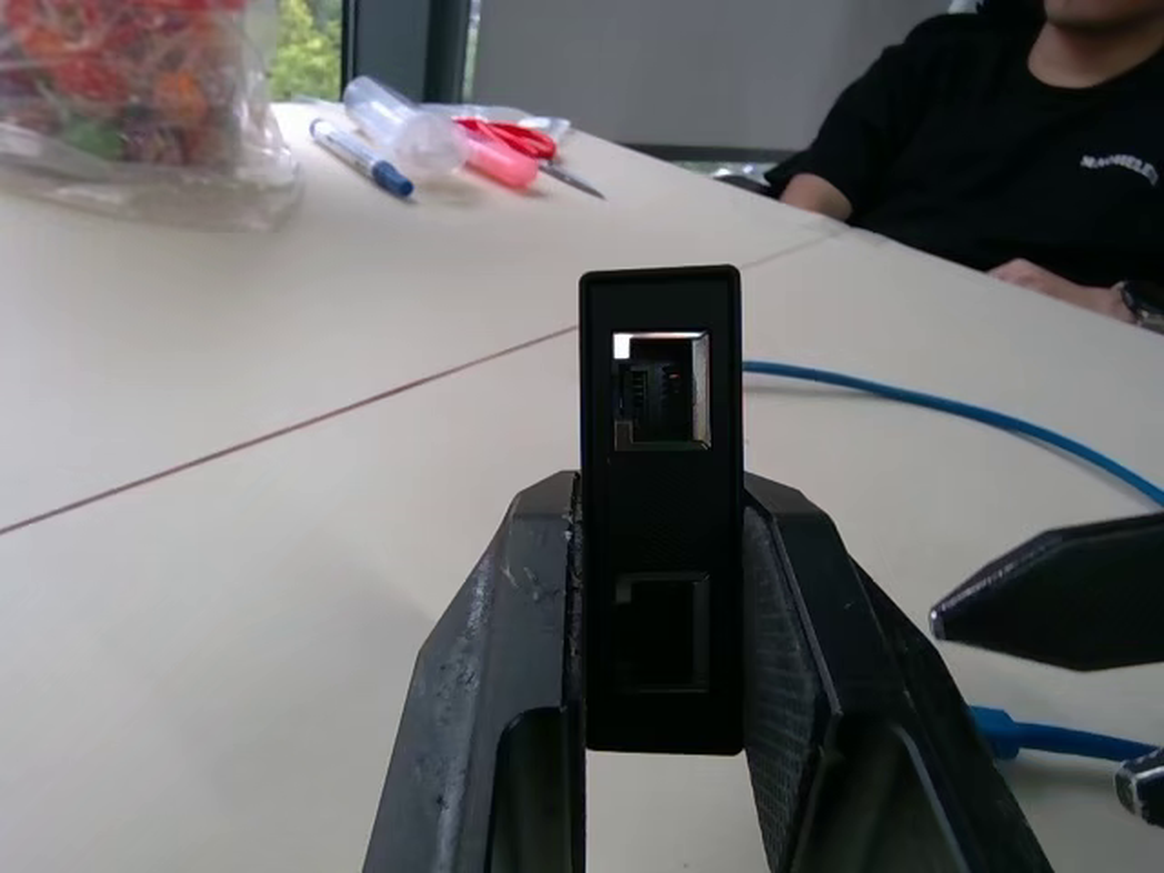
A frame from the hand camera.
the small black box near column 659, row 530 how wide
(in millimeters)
About 18 millimeters

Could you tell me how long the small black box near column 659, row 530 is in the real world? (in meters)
About 0.055 meters

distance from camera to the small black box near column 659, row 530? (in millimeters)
About 80 millimeters

